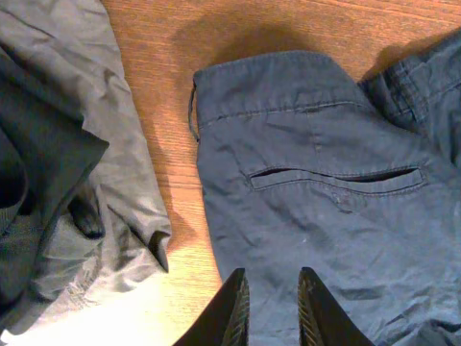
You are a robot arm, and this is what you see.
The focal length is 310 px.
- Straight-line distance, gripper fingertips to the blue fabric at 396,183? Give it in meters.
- Looks like 0.157 m.
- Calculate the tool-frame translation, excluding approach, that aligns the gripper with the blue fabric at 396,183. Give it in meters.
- You'd move 0.086 m right and 0.032 m down.
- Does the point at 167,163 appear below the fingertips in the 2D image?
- No.
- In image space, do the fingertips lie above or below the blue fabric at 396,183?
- The fingertips appear below the blue fabric at 396,183 in the picture.
